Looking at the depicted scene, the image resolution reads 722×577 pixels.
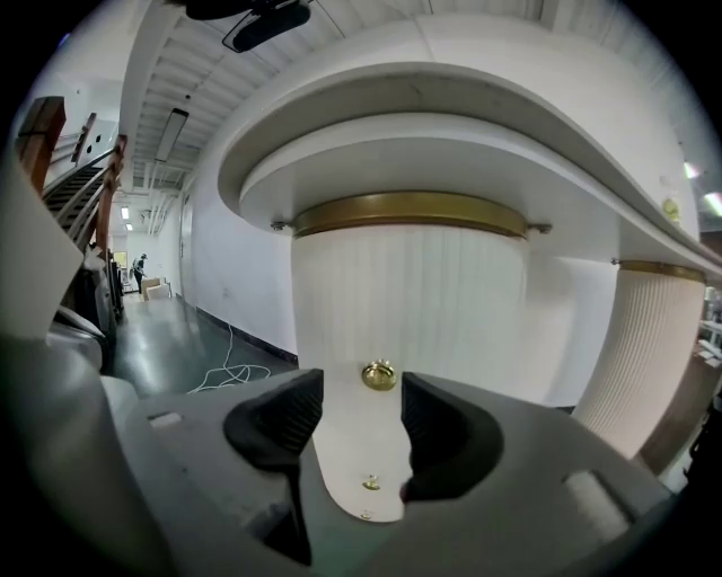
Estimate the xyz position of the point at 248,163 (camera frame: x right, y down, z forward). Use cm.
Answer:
(-8.4, -9.1, 9.7)

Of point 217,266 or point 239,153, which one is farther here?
point 217,266

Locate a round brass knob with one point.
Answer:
(378, 374)

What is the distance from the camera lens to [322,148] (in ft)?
0.26

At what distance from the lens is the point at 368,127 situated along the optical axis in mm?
67

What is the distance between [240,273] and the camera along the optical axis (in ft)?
3.83

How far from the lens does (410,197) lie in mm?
115

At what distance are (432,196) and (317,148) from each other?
0.276 ft

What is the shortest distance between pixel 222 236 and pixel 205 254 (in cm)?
57.7

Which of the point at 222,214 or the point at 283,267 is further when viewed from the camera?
the point at 222,214

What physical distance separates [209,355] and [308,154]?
165.2cm

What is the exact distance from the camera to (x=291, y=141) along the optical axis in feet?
0.26

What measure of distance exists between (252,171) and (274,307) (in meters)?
1.04

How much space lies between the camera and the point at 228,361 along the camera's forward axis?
1014 millimetres

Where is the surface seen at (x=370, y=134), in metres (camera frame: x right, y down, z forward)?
(0.004, -0.077, 0.070)

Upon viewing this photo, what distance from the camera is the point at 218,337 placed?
1304 mm

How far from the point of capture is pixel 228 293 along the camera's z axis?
51.81 inches
